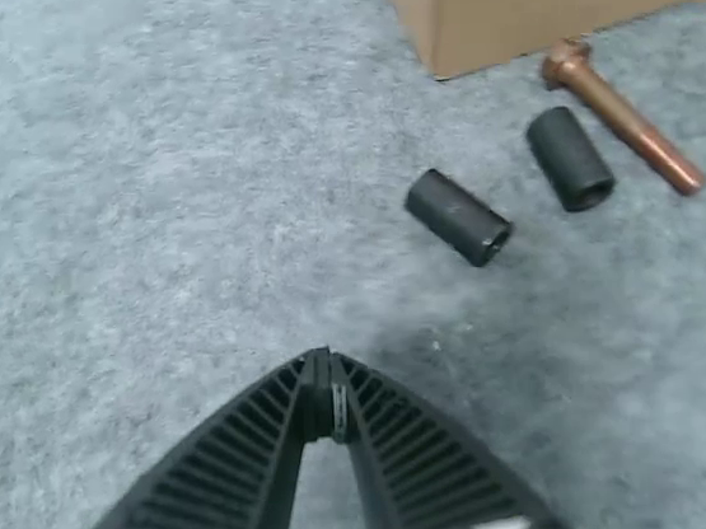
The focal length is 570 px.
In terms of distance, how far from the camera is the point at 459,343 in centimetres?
18.1

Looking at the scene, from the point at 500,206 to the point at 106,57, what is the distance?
18.7cm

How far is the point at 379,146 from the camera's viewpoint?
22.1cm

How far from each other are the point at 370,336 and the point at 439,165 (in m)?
0.071

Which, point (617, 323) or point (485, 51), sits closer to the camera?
point (617, 323)

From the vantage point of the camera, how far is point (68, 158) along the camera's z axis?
0.235 m

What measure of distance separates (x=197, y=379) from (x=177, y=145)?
9.9cm

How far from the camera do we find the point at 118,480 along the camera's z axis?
0.174 m

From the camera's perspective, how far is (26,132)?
0.801 feet

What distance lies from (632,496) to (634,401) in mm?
27

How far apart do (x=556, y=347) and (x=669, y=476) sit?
1.78 inches

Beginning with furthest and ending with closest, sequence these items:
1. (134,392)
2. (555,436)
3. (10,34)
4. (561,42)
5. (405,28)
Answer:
(10,34), (405,28), (561,42), (134,392), (555,436)

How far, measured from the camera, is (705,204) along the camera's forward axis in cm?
19.4

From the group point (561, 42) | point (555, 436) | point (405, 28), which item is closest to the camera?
point (555, 436)

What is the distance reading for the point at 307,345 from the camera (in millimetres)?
187

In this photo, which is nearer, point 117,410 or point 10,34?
point 117,410

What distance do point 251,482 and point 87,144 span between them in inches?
7.62

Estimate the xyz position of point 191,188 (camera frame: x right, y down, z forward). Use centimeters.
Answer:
(-6.2, -2.9, 22.1)

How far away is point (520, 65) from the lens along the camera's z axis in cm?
23.1

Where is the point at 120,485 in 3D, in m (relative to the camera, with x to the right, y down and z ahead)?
(-0.069, 0.066, 0.173)

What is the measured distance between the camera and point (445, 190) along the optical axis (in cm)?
18.9

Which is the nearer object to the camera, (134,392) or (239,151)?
(134,392)

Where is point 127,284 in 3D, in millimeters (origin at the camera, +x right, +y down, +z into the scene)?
(-79, 7, 205)
